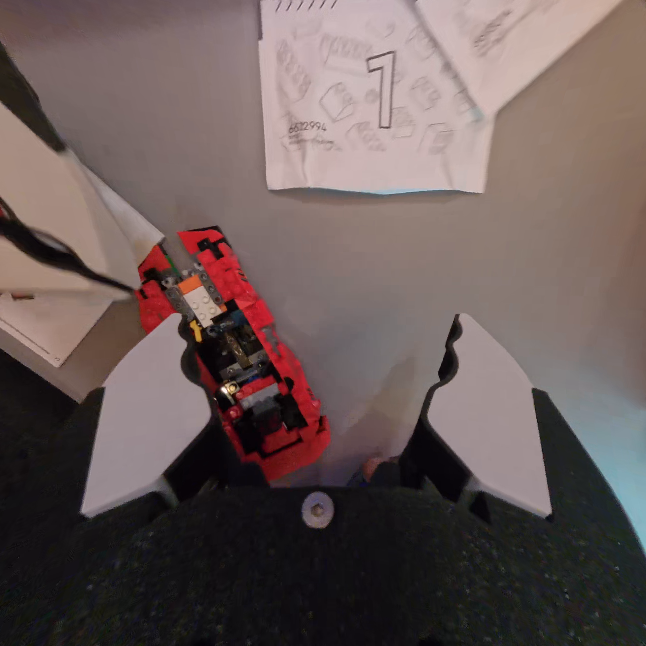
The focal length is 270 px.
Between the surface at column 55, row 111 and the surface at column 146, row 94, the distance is 5.5 centimetres.
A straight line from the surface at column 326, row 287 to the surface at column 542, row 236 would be 14.8 centimetres long.
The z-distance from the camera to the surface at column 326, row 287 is 18.7 centimetres.
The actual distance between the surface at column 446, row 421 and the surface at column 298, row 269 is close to 13.8 centimetres.
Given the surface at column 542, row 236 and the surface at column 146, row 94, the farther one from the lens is the surface at column 542, row 236.
